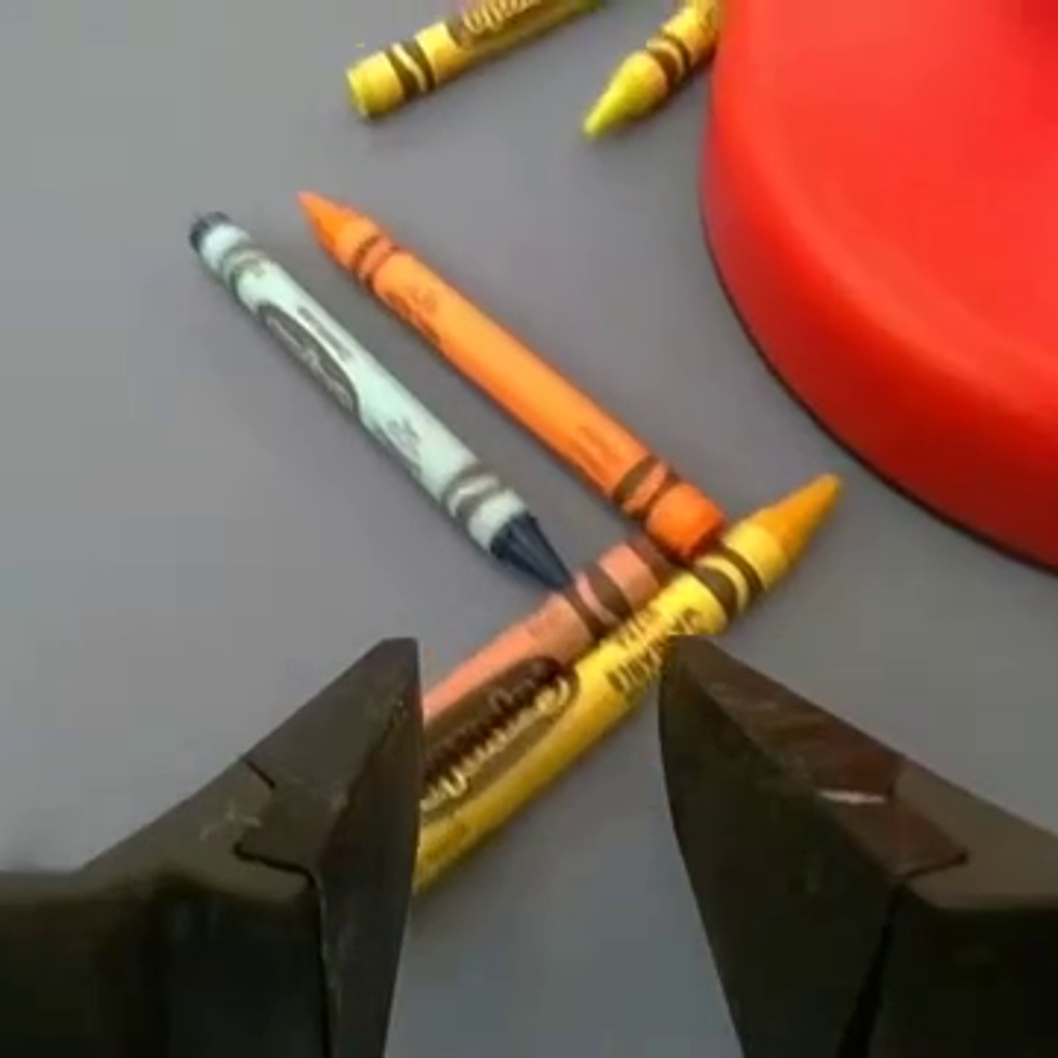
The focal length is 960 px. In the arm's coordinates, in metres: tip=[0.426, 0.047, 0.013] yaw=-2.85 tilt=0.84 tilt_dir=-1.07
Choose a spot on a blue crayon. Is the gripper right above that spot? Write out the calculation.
Blue crayon: at (357, 383)
Going straight down, the gripper lands at: (561, 718)
Error right in the image ≈ -0.028 m
Error up in the image ≈ 0.052 m
Image right, in the arm's axes = (cos(yaw), sin(yaw)) = (cos(-2.85), sin(-2.85)) = (-0.958, -0.287)
Image up, in the arm's axes = (-sin(yaw), cos(yaw)) = (0.287, -0.958)
Move = error right × image right + error up × image up = -0.028 × (-0.958, -0.287) + 0.052 × (0.287, -0.958) = (0.042, -0.042) m
New position = tip + move = (0.426, 0.047) + (0.042, -0.042) = (0.468, 0.005) m
Distance to move = √(0.042² + (-0.042)²) = 0.059 m
Lined up (within 0.02 m)? 0.059 ≥ 0.02, so no
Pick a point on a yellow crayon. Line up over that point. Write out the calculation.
Yellow crayon: at (697, 589)
Going straight down, the gripper lands at: (561, 718)
Error right in the image ≈ 0.017 m
Error up in the image ≈ 0.016 m
Image right, in the arm's axes = (cos(yaw), sin(yaw)) = (cos(-2.85), sin(-2.85)) = (-0.958, -0.287)
Image up, in the arm's axes = (-sin(yaw), cos(yaw)) = (0.287, -0.958)
Move = error right × image right + error up × image up = 0.017 × (-0.958, -0.287) + 0.016 × (0.287, -0.958) = (-0.012, -0.020) m
New position = tip + move = (0.426, 0.047) + (-0.012, -0.020) = (0.414, 0.027) m
Distance to move = √((-0.012)² + (-0.020)²) = 0.023 m
Already lined up (within 0.02 m)? 0.023 ≥ 0.02, so no
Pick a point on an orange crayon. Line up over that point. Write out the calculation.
Orange crayon: at (504, 371)
Going straight down, the gripper lands at: (561, 718)
Error right in the image ≈ -0.006 m
Error up in the image ≈ 0.052 m
Image right, in the arm's axes = (cos(yaw), sin(yaw)) = (cos(-2.85), sin(-2.85)) = (-0.958, -0.287)
Image up, in the arm's axes = (-sin(yaw), cos(yaw)) = (0.287, -0.958)
Move = error right × image right + error up × image up = -0.006 × (-0.958, -0.287) + 0.052 × (0.287, -0.958) = (0.021, -0.048) m
New position = tip + move = (0.426, 0.047) + (0.021, -0.048) = (0.447, -0.001) m
Distance to move = √(0.021² + (-0.048)²) = 0.052 m
Already lined up (within 0.02 m)? 0.052 ≥ 0.02, so no
